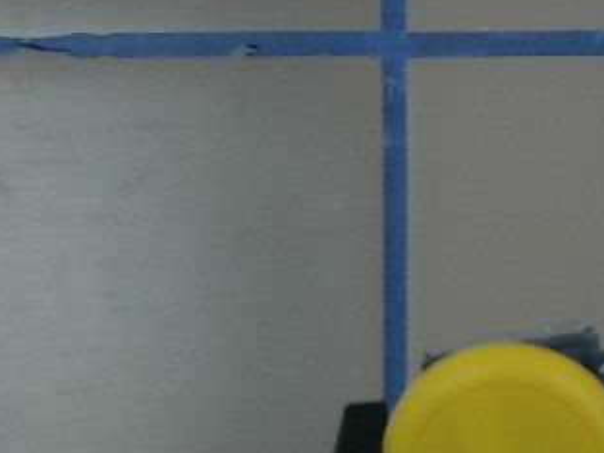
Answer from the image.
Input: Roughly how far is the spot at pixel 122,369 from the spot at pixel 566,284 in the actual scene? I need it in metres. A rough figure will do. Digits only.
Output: 0.19
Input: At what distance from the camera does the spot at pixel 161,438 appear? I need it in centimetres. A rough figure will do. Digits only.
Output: 41
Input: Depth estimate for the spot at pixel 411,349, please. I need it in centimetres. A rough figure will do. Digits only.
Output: 38
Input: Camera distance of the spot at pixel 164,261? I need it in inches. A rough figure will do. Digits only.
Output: 15
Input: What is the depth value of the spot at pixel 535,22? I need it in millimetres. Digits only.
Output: 336
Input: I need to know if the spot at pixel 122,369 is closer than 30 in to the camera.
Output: yes
